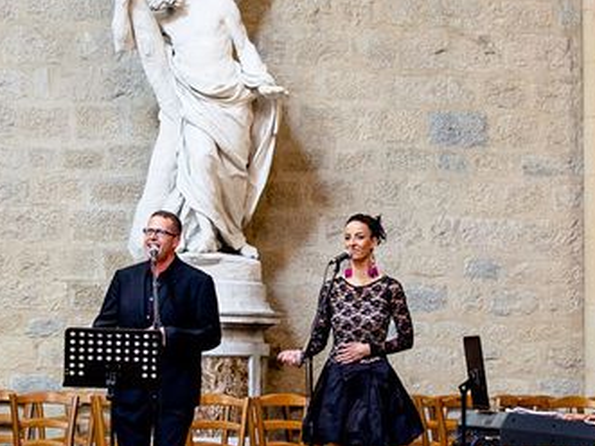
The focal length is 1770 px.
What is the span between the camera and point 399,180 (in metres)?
11.1

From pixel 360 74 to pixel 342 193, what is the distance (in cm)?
75

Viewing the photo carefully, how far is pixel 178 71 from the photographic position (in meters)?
10.4

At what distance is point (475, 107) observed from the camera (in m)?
11.2

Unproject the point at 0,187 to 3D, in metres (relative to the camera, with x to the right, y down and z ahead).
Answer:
(-1.83, -0.22, 10.91)

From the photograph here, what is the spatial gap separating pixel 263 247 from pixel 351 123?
956 mm

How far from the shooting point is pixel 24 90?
11.0 m

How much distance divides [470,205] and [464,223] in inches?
4.7

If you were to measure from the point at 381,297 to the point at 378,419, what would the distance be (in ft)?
1.74

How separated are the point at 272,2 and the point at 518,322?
252 cm

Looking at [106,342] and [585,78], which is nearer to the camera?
[106,342]

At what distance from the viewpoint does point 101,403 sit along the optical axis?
964cm

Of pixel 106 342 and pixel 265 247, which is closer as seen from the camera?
pixel 106 342

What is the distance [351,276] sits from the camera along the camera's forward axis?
7.89 m

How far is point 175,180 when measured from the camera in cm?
1053

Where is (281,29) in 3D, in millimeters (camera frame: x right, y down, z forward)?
(-101, -1210, 11104)

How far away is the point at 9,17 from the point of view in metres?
11.0

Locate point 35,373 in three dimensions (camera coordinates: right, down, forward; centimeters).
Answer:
(-160, 91, 1077)

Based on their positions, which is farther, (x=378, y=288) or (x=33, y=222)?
(x=33, y=222)

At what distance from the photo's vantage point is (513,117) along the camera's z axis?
11179mm

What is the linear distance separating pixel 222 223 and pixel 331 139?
1105 millimetres
